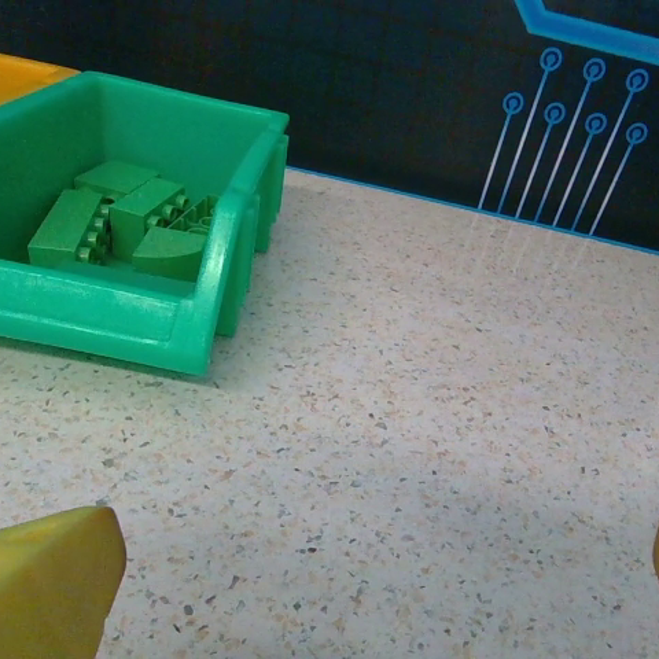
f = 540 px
up or down in the picture so the gripper points at the green bin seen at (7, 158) -> For the fingers to point right at the green bin, the wrist-cam view says move up.
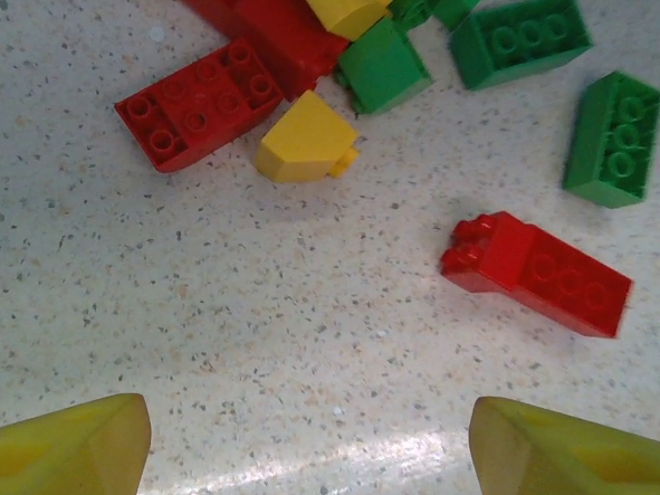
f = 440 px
up or down in the picture so the gripper points at the yellow brick seen at (306, 148) -> For the fingers to point right at the yellow brick seen at (306, 148), the wrist-cam view says move up.
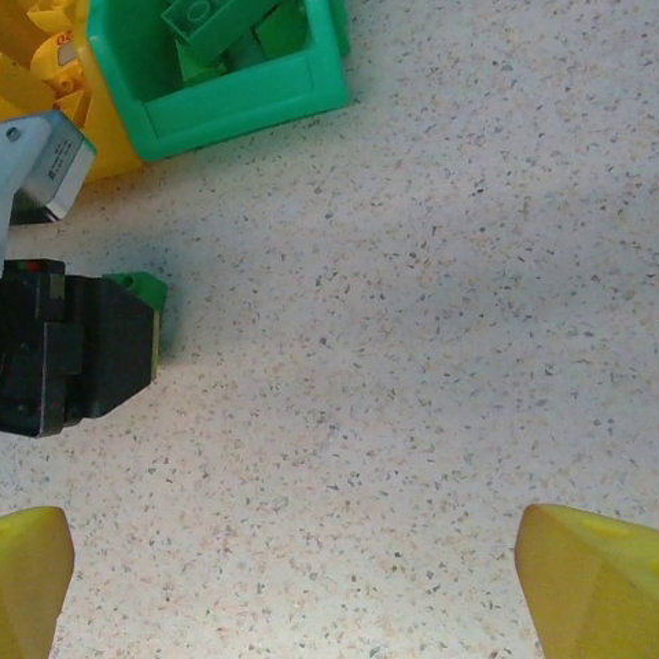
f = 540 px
up or down in the picture so the gripper points at the yellow bin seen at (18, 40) -> For the fingers to point right at the yellow bin, the wrist-cam view says move up.
